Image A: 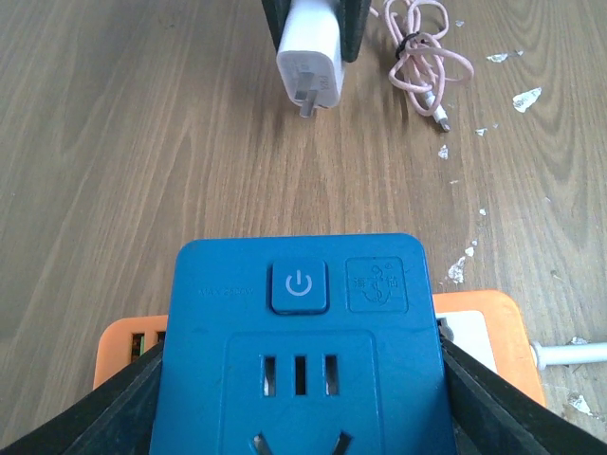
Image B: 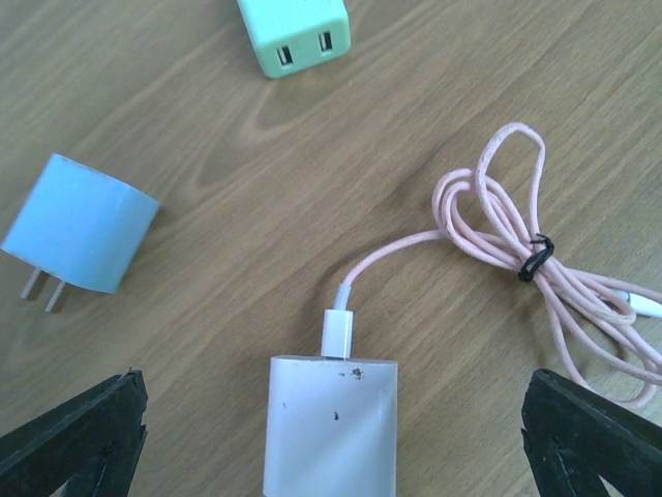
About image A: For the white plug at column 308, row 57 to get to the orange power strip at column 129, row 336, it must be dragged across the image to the left.
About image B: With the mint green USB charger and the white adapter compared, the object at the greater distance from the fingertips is the mint green USB charger.
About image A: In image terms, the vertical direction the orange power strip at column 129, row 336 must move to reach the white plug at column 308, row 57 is up.
